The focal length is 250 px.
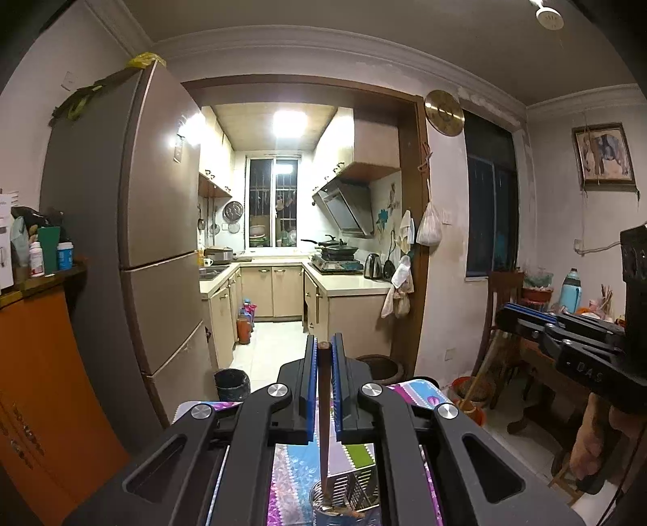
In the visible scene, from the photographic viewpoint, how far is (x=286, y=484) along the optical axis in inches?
14.18

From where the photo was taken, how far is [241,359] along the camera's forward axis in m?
2.227

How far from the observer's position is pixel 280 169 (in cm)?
337.6

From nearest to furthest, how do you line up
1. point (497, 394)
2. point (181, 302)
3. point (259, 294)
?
point (181, 302) < point (497, 394) < point (259, 294)

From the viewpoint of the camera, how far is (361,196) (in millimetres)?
2235

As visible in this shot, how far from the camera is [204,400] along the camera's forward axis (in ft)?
3.402

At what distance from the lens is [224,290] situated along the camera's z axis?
199.5cm

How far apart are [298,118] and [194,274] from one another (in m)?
1.988

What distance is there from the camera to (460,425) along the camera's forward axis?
5.5 centimetres

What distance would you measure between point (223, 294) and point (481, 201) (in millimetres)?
2205

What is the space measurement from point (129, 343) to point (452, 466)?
2.838 ft

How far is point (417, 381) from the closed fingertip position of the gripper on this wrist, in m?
0.740

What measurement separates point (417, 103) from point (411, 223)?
83.5cm

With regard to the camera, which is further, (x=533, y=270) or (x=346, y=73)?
(x=533, y=270)

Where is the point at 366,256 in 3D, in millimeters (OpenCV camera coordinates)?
(425, -183, 2380)

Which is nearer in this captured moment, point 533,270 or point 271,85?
point 271,85

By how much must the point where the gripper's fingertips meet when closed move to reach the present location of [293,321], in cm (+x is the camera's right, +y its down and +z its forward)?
(-38.4, 56.4, 311.7)

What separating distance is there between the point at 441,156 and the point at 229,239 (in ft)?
9.258

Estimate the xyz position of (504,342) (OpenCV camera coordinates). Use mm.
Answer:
(1528, 561, 1629)

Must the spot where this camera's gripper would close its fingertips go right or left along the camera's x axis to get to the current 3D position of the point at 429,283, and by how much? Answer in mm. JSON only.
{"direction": "right", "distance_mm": 682}

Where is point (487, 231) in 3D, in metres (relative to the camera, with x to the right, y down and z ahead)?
(1.302, -0.351, 1.641)

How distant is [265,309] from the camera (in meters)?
3.140

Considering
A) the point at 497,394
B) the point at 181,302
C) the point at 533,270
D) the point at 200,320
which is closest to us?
the point at 181,302

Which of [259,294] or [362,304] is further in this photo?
[259,294]

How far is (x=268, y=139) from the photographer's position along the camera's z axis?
9.072 ft

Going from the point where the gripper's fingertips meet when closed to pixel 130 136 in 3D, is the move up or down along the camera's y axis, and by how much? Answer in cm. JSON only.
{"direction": "up", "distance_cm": 44.7}

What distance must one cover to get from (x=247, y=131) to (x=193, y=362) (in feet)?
8.273
